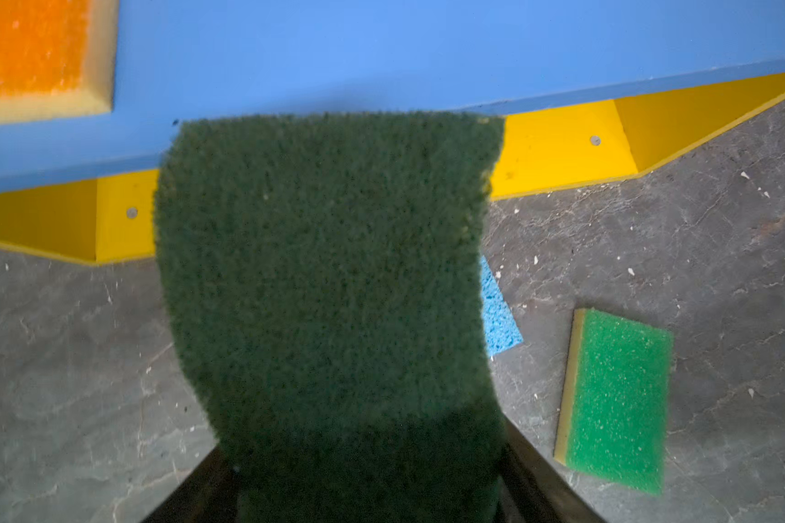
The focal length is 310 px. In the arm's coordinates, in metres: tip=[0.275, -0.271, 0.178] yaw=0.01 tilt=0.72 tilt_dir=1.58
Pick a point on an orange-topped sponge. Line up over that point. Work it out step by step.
Orange-topped sponge: pixel (24, 49)
Spot straight below the gripper: (368, 373)
Offset right in the image ~ -0.149 m
Offset up in the image ~ 0.138 m
Image right, in the arm's axes = (cos(yaw), sin(yaw)) = (cos(0.01), sin(0.01)) = (1.000, 0.010)
Image up, in the arm's axes = (-sin(yaw), cos(yaw)) = (-0.010, 1.000)
Move = offset right * image right + offset up * image up = -0.149 * (1.000, 0.010) + 0.138 * (-0.010, 1.000) = (-0.150, 0.137) m
New position = tip + move = (0.275, -0.271) + (-0.150, 0.137) = (0.125, -0.134) m
Length of the move = sqrt((-0.150)**2 + 0.137**2) = 0.203 m
Already lined up (within 0.02 m)? 0.203 >= 0.02, so no
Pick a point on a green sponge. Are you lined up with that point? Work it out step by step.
Green sponge: pixel (611, 418)
Spot straight below the gripper: (368, 373)
Offset right in the image ~ 0.183 m
Offset up in the image ~ -0.029 m
Image right, in the arm's axes = (cos(yaw), sin(yaw)) = (cos(0.01), sin(0.01)) = (1.000, 0.010)
Image up, in the arm's axes = (-sin(yaw), cos(yaw)) = (-0.010, 1.000)
Move = offset right * image right + offset up * image up = 0.183 * (1.000, 0.010) + (-0.029) * (-0.010, 1.000) = (0.183, -0.027) m
New position = tip + move = (0.275, -0.271) + (0.183, -0.027) = (0.458, -0.298) m
Length of the move = sqrt(0.183**2 + (-0.027)**2) = 0.185 m
Lined up (within 0.02 m)? 0.185 >= 0.02, so no
